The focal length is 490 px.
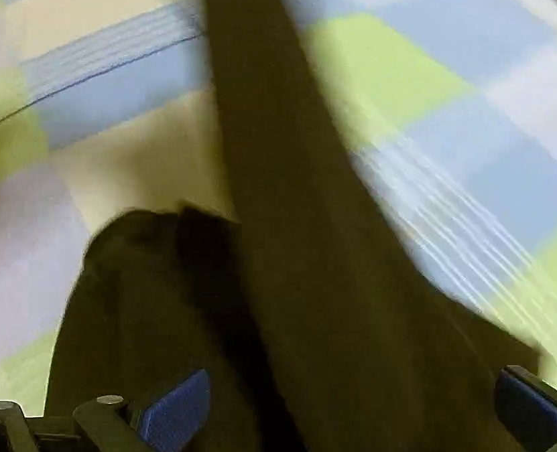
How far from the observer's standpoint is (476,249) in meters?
0.31

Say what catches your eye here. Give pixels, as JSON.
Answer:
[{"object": "dark brown garment", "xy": [295, 296]}]

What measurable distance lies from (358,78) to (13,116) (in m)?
0.28

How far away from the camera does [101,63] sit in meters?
0.39

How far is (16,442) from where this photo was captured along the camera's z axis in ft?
0.23

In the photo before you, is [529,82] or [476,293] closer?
[476,293]

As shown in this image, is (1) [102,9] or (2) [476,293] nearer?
(2) [476,293]

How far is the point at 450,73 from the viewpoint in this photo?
40.4cm

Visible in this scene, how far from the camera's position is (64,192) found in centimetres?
31.2

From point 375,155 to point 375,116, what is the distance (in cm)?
4.0

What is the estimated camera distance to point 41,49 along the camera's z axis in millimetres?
400

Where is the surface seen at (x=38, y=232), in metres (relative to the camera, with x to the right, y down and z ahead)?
(-0.156, 0.003, 0.296)

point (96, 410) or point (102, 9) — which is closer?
point (96, 410)

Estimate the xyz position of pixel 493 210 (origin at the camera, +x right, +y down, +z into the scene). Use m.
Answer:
(0.151, -0.012, 0.330)

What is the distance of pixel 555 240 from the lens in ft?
1.03

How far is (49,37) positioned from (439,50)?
0.36 m

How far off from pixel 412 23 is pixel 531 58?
12.0cm

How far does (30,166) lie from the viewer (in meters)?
0.33
